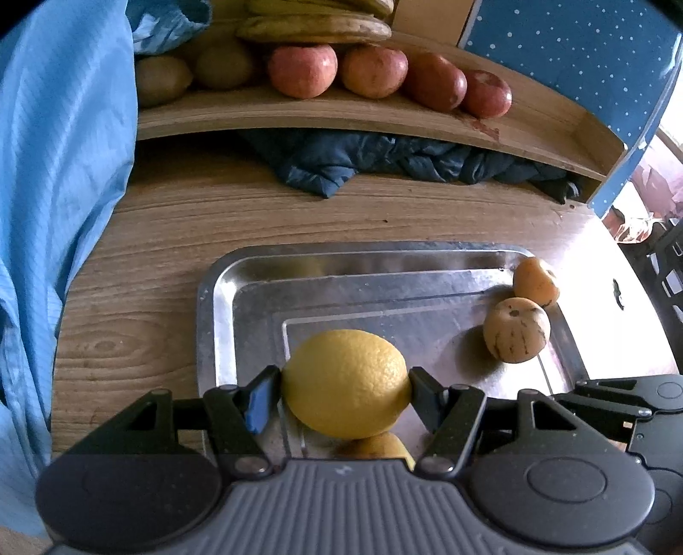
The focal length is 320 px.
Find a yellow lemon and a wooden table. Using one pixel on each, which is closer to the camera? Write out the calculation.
Yellow lemon: at (345, 382), depth ≈ 12.5 cm
Wooden table: at (141, 255), depth ≈ 21.1 cm
Compare the depths: 12.5 < 21.1
Closer to the camera: yellow lemon
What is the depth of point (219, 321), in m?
0.186
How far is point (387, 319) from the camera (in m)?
0.224
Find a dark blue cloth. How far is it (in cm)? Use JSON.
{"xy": [384, 160], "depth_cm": 29.9}
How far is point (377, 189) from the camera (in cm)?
30.6
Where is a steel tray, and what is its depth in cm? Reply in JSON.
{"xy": [215, 299], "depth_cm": 18.9}
